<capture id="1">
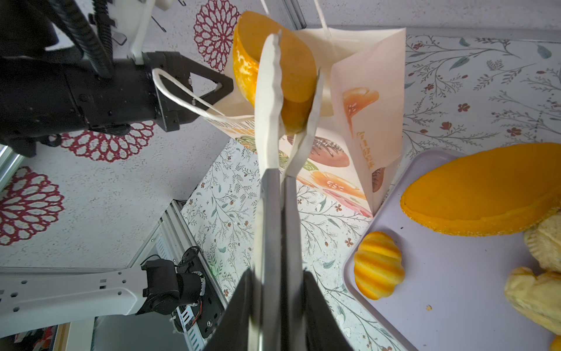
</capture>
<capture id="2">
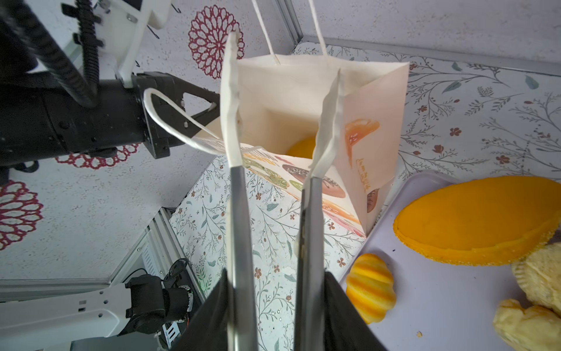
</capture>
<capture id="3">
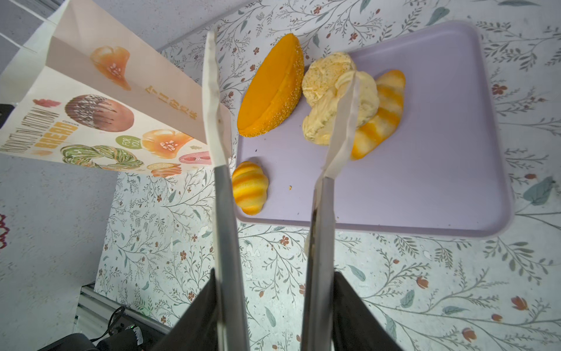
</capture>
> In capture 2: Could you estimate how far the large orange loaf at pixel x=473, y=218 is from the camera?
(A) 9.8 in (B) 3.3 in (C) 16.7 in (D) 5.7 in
(A) 9.8 in
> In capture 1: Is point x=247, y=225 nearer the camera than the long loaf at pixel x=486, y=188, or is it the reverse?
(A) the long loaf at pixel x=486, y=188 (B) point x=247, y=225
(A) the long loaf at pixel x=486, y=188
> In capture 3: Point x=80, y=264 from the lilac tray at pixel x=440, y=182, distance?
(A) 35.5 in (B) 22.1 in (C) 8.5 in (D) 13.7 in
(A) 35.5 in
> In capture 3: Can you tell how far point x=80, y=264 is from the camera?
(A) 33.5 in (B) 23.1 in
(B) 23.1 in
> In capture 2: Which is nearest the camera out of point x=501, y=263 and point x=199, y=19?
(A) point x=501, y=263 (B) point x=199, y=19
(A) point x=501, y=263
